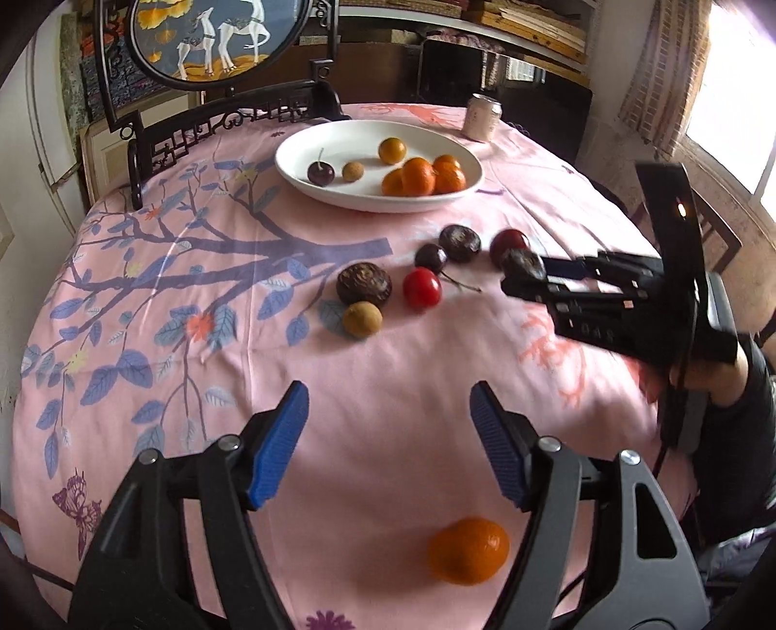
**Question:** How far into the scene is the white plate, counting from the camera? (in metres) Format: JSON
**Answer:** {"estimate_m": 0.384}

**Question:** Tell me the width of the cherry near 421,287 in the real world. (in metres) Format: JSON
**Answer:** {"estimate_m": 0.027}

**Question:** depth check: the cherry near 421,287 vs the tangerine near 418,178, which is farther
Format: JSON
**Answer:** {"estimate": "tangerine"}

